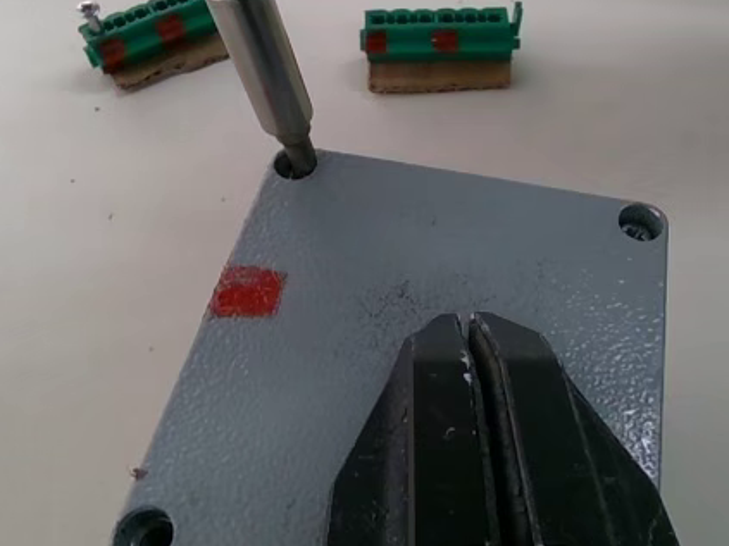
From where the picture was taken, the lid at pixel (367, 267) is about 11 cm away.
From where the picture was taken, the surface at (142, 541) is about 9 cm away.
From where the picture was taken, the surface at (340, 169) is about 12 cm away.
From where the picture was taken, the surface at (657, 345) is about 9 cm away.
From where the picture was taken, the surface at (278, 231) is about 11 cm away.
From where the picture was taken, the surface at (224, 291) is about 11 cm away.
